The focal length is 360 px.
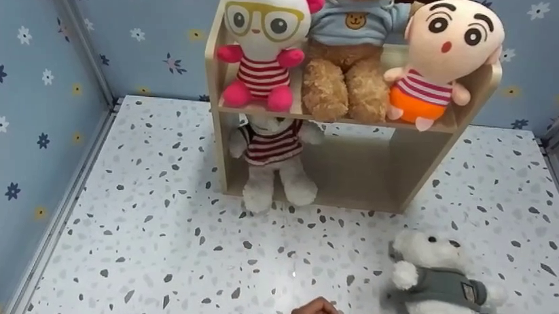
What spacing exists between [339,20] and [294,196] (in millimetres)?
374

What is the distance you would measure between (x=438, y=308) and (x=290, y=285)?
10.21 inches

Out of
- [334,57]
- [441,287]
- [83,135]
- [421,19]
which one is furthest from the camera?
[83,135]

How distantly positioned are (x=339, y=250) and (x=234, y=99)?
0.403 metres

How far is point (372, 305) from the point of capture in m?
0.699

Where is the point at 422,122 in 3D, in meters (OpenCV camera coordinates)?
(0.213, -0.052, 0.560)

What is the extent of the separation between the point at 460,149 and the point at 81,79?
97.4cm

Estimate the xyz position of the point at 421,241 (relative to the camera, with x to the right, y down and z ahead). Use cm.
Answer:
(26.6, 15.9, 70.0)

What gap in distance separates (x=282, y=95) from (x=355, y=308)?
0.432m

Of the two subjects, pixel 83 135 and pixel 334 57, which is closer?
pixel 334 57

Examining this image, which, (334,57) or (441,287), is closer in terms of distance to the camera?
(334,57)

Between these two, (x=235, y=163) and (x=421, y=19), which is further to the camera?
(x=235, y=163)

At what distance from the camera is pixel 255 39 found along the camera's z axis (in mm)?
495

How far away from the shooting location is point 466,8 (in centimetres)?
48.3

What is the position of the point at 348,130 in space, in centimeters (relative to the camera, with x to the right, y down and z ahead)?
(17.9, -7.1, 96.0)

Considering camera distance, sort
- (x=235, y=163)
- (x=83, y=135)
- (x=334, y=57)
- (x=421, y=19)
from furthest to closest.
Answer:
1. (x=83, y=135)
2. (x=235, y=163)
3. (x=334, y=57)
4. (x=421, y=19)

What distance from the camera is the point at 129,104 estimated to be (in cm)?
97.0

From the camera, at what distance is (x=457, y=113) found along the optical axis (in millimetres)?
597

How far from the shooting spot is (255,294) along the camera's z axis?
698mm

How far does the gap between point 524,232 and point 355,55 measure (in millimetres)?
573

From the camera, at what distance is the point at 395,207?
82.5 centimetres

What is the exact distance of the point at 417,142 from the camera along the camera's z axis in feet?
3.025

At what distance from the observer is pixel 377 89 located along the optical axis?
0.538 m
